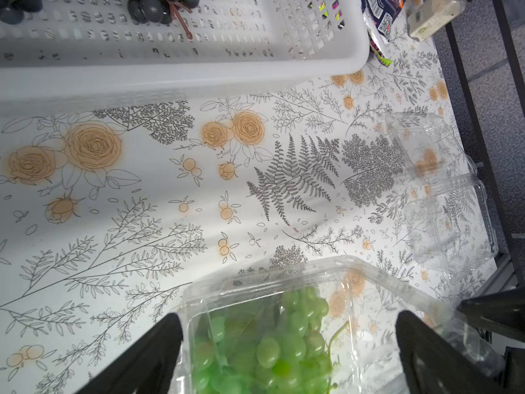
Input: In this wrist-cam shot, is the white basket at x=77, y=59 on the left or the right side of the fingers?
Output: I'm going with left.
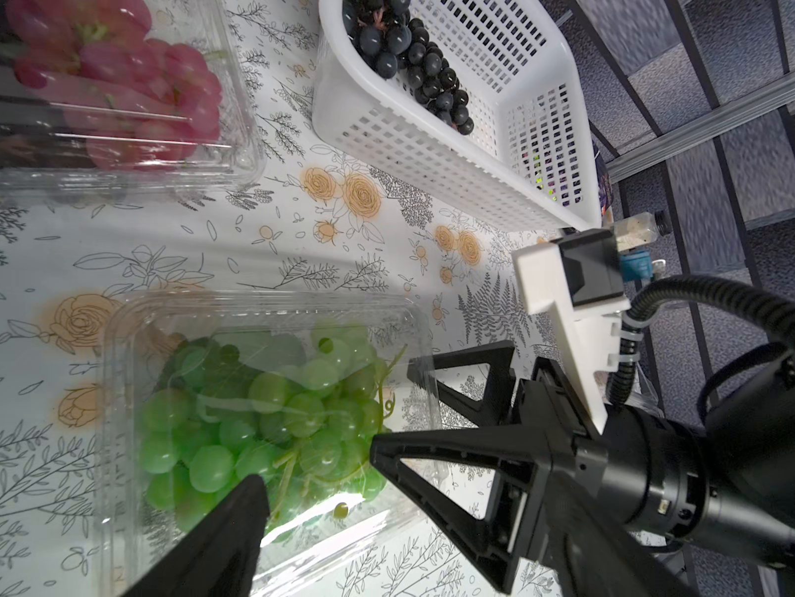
Input: In this wrist-cam shot, is the leaf at x=100, y=259 on the left or the right side of the fingers?
Output: I'm going with left.
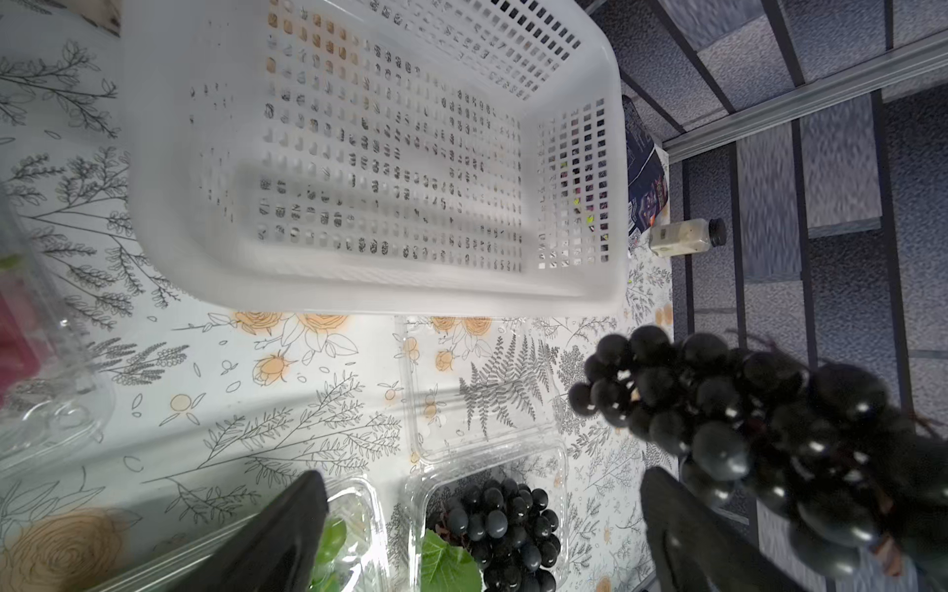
Input: In this wrist-cam shot, is the white basket at x=380, y=153 on the left or the right side of the fingers?
Output: I'm going with left.
